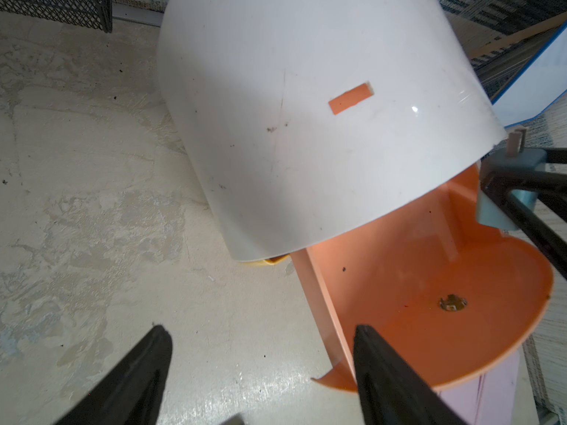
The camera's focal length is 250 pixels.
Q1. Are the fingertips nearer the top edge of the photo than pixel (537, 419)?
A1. yes

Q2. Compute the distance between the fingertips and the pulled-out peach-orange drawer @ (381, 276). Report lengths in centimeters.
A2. 13.3

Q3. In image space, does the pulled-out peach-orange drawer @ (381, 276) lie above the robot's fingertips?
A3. yes

